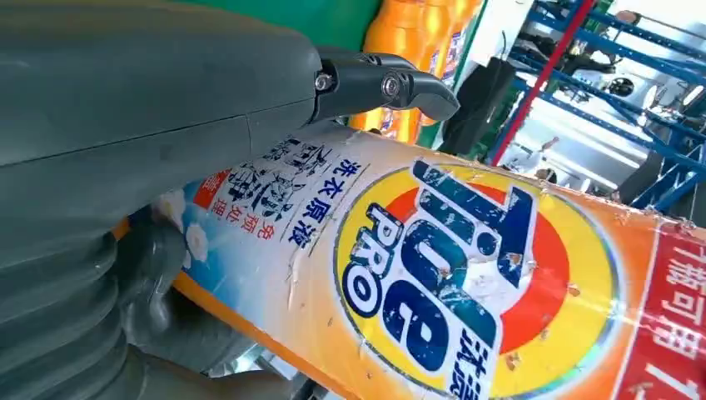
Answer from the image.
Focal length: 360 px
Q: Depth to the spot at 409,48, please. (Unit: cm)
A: In this image, the depth of the spot at 409,48 is roughly 42.7cm.
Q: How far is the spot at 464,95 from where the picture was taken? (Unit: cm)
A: The distance from the camera to the spot at 464,95 is 96.7cm.
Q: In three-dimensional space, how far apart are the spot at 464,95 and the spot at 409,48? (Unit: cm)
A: Taking depth into account, the spot at 464,95 and the spot at 409,48 are 59.6cm apart.
